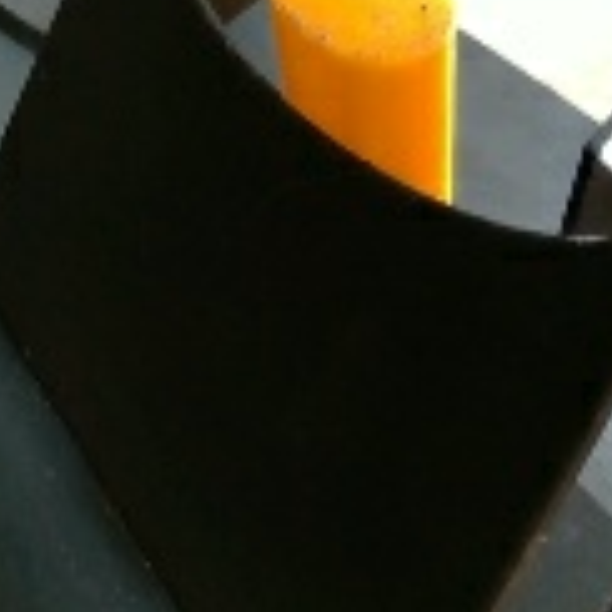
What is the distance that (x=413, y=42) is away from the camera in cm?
11.4

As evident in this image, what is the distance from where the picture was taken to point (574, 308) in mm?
95

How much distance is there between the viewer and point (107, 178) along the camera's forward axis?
143 mm

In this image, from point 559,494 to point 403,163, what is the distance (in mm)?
47

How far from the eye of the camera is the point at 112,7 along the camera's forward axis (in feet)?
0.485

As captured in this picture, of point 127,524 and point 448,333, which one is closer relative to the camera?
point 448,333

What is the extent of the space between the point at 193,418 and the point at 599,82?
505 mm

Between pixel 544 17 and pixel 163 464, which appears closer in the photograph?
pixel 163 464

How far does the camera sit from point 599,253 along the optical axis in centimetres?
9.4

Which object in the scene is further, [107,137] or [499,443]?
[107,137]

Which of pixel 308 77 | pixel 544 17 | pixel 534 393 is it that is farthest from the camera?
pixel 544 17

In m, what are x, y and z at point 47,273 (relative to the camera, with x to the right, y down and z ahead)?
(-0.048, -0.005, 0.149)

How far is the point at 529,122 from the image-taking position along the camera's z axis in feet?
1.511

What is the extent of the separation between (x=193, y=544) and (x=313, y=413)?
2.6 centimetres

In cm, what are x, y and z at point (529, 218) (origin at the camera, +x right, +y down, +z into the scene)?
(11.8, -3.5, 41.3)

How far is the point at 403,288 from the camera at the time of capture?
0.108 metres

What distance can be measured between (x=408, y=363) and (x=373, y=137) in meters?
0.029

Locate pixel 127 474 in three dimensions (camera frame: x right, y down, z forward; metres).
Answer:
(-0.029, 0.021, 0.131)

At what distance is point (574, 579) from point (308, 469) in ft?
0.306

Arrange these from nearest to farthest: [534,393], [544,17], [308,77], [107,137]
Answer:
[534,393] < [308,77] < [107,137] < [544,17]

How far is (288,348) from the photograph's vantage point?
0.117m

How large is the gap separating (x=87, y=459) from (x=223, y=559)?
0.032 meters

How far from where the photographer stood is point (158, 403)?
0.129m
